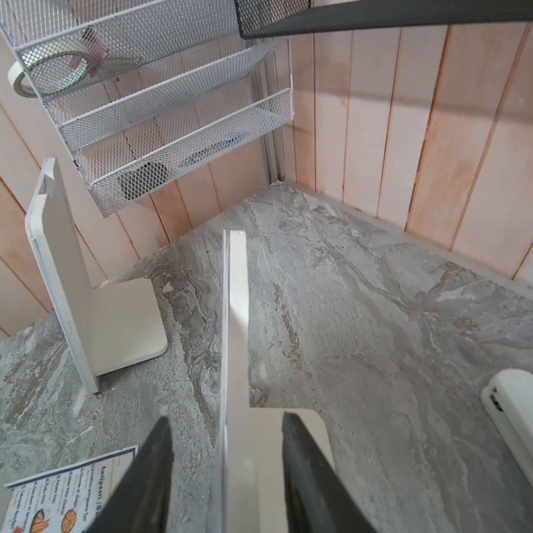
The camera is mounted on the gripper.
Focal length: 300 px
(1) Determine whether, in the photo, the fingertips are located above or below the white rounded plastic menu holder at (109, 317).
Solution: The fingertips appear below the white rounded plastic menu holder at (109, 317) in the photo.
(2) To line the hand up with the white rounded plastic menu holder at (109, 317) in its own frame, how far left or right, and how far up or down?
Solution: It's 16.9 cm to the left and 15.9 cm down in the gripper's frame.
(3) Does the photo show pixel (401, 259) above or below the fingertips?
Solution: Pixel (401, 259) appears above the fingertips in the photo.
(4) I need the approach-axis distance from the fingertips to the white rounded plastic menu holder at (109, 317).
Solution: Looks like 27.4 cm.
